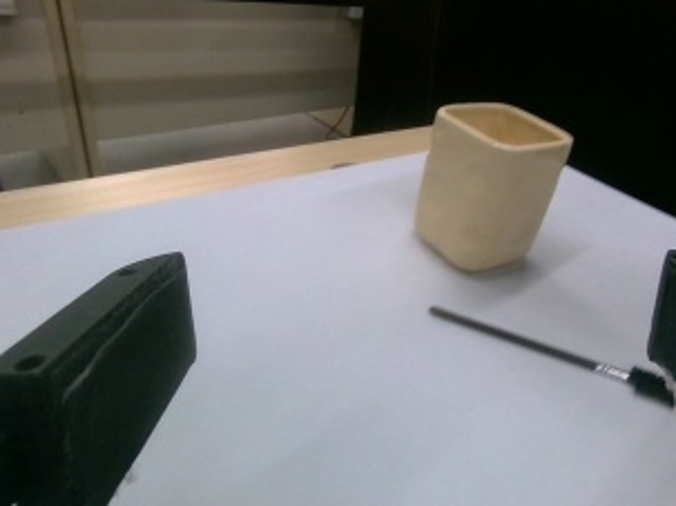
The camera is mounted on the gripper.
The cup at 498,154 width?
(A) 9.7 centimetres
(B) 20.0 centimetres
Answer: A
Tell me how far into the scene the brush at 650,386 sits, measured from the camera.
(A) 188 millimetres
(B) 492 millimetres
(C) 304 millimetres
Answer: C
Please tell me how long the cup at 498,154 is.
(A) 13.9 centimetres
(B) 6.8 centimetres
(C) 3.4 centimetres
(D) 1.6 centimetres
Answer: A
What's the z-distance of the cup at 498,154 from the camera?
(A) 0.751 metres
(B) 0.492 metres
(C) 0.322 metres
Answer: C
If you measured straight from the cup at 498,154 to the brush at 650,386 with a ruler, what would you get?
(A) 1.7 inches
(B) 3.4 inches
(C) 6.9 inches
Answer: C
